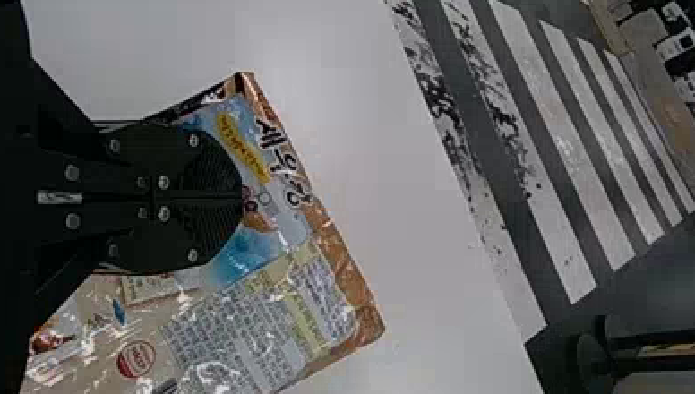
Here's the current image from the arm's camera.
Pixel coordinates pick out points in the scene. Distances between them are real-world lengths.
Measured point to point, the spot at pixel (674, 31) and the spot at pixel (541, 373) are 25.9 ft apart.
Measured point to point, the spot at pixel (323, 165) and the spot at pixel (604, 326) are 7.9 ft apart.
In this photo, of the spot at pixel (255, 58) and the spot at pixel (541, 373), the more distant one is the spot at pixel (541, 373).
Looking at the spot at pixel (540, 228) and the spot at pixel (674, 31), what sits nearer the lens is the spot at pixel (540, 228).
